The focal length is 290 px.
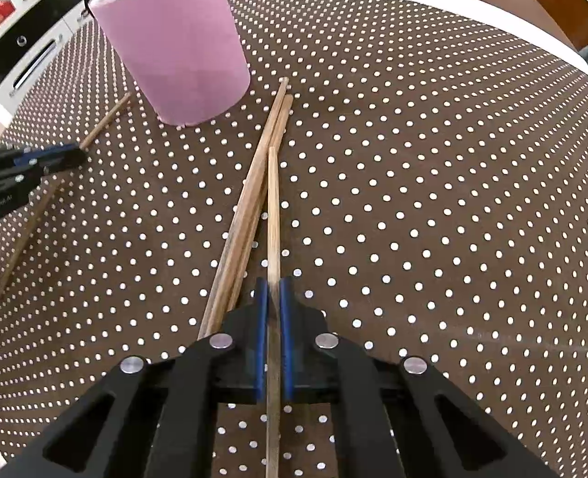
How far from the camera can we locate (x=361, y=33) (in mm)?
195

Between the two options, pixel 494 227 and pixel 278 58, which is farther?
pixel 278 58

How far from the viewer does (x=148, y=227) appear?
15.2 centimetres

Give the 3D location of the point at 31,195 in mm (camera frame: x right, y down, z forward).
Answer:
(-239, -33, 175)

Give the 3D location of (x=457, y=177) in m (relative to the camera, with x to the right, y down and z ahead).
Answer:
(0.095, -0.033, 0.143)

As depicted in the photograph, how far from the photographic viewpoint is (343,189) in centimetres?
14.7

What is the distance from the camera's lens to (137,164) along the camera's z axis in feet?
0.554

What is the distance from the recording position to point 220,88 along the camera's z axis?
0.159 metres

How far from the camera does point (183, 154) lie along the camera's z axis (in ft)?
0.548

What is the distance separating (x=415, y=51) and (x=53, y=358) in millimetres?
358

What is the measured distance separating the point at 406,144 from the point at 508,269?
9.4cm

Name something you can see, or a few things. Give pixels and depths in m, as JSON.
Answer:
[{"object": "single chopstick", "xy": [272, 216], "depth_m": 0.135}]

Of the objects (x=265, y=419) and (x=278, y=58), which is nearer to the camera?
(x=265, y=419)

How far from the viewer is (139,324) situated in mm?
134

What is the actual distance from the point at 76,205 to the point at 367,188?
0.654 feet

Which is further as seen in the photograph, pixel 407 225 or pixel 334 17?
pixel 334 17

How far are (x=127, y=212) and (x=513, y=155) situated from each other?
25.7 centimetres

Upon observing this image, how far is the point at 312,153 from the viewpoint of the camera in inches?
6.17
